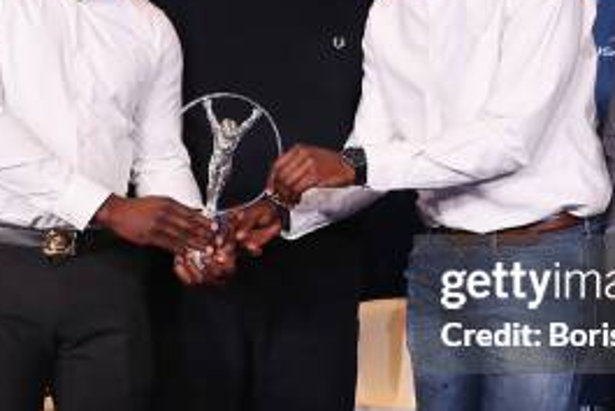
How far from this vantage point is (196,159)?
322cm

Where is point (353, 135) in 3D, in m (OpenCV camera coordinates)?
(0.10, -0.16, 3.13)

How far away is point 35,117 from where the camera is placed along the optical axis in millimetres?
2891

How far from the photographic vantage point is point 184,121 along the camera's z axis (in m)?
3.23

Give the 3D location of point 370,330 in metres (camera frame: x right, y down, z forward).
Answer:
(0.18, 0.36, 4.05)

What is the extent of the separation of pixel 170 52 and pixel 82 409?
805 mm

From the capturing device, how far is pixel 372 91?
3126 millimetres

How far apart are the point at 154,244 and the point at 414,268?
1.84ft

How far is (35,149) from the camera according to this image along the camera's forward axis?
2769mm

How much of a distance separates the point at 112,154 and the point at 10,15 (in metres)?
0.36

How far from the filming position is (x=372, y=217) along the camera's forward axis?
4.23m

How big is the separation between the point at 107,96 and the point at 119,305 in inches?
17.5

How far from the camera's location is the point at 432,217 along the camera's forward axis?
9.92 ft

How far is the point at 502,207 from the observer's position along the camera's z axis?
2912mm

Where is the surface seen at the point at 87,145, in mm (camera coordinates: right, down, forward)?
(-459, -126, 2916)

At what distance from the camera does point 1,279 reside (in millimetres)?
2808

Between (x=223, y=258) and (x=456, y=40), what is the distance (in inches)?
26.4

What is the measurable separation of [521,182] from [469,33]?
1.08ft
